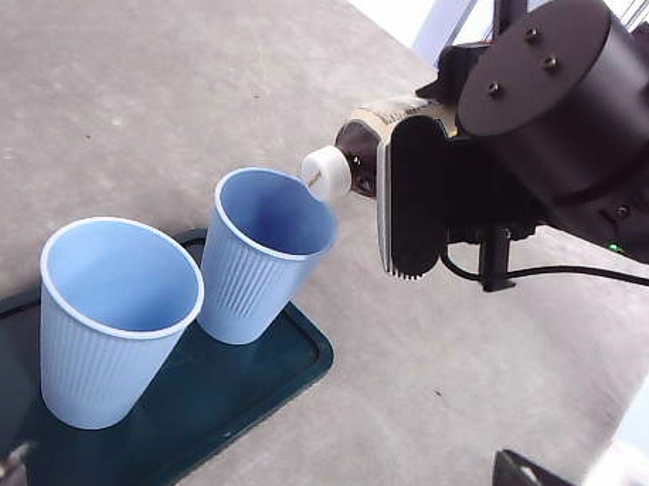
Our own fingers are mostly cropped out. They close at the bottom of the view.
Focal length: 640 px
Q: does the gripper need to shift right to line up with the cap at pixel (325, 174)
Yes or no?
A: Yes.
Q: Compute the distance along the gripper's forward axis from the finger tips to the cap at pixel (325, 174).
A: Close to 11.1 in.
